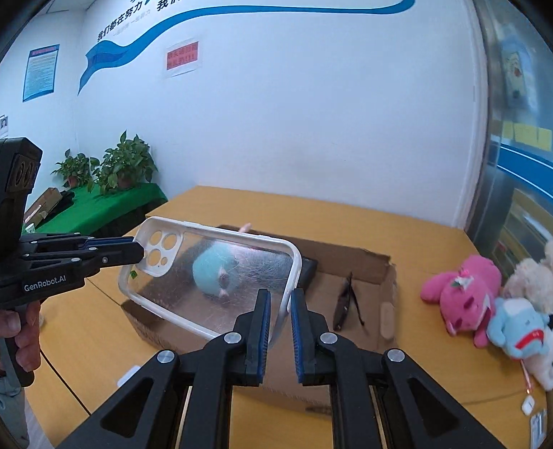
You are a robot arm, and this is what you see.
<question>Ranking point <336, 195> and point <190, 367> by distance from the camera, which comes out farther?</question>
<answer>point <336, 195></answer>
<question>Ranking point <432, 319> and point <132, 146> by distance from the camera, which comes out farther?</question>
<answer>point <132, 146></answer>
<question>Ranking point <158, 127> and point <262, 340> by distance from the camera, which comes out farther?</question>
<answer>point <158, 127></answer>
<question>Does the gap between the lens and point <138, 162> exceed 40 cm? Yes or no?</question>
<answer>yes</answer>
